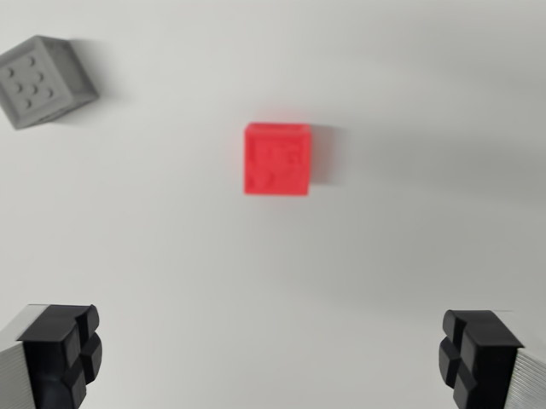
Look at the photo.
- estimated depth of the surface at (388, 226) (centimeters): 41.6
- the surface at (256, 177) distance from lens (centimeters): 35.3
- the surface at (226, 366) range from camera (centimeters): 46.0
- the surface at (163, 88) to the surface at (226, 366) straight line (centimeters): 28.9
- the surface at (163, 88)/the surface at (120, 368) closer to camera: surface at (163, 88)
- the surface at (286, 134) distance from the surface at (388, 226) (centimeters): 14.5
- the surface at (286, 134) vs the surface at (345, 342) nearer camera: surface at (286, 134)
